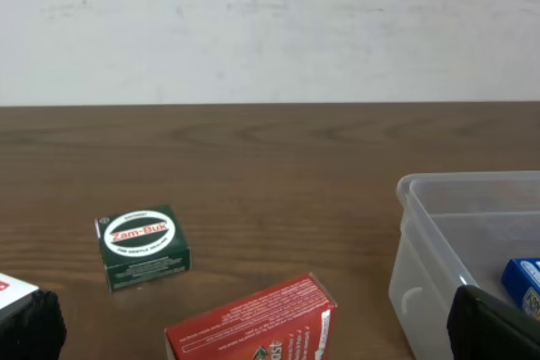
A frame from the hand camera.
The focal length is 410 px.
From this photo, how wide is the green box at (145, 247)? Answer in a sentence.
A grasp on the green box at (145, 247) requires a jaw opening of about 6.3 cm.

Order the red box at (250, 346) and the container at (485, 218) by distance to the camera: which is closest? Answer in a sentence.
Measured from the camera, the closer of the red box at (250, 346) and the container at (485, 218) is the red box.

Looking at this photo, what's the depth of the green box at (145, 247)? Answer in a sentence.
In this image, the depth of the green box at (145, 247) is roughly 31.3 cm.

